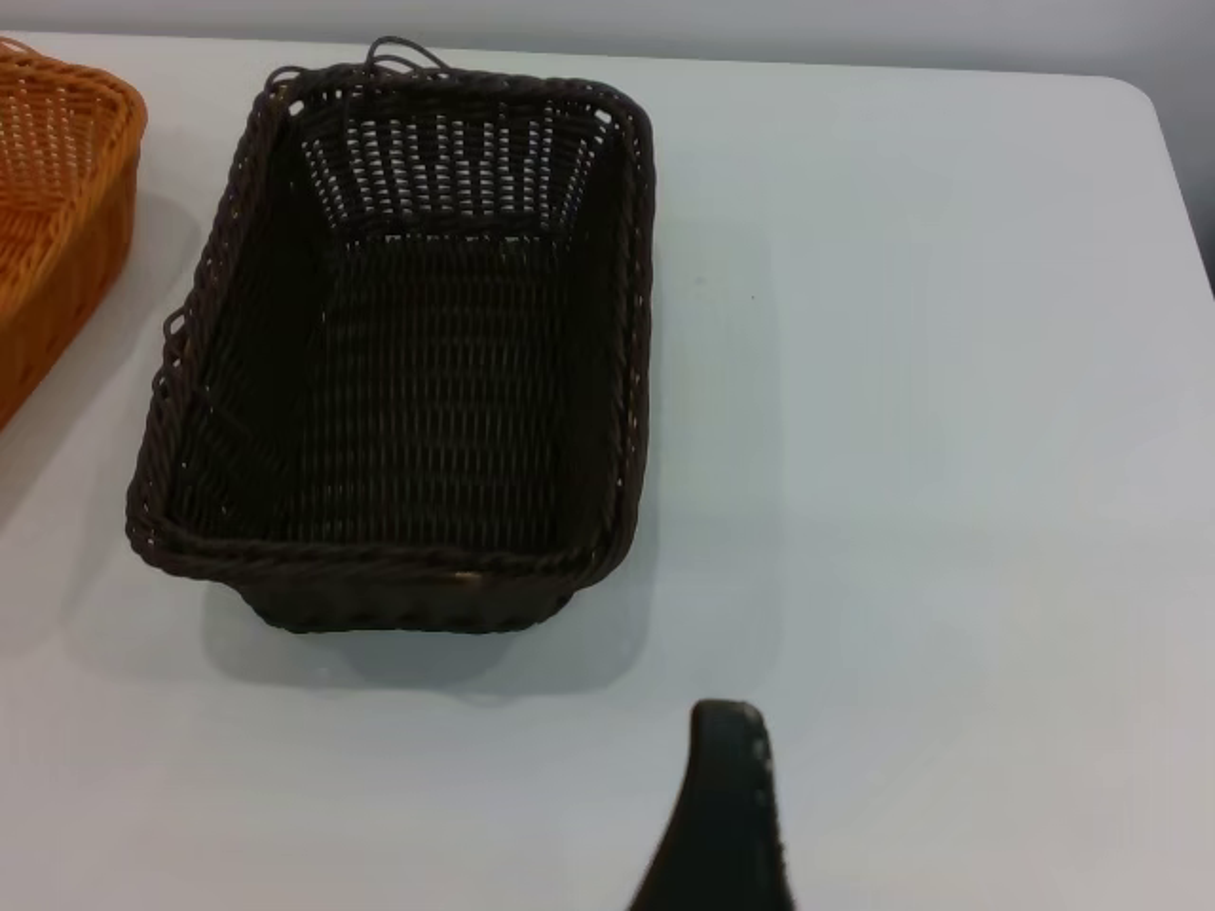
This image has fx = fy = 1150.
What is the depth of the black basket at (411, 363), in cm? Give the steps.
Actual size ≈ 27.7 cm
Edge pixels: (356, 628), (478, 70)
Apparent size = √((478 − 356)² + (628 − 70)²) = 571 px
Depth = focal length × actual size / apparent size = 1150 × 27.7 / 571 = 55.8 cm
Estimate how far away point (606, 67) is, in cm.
72.5
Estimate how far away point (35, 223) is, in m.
0.623
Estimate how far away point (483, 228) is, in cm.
63.0
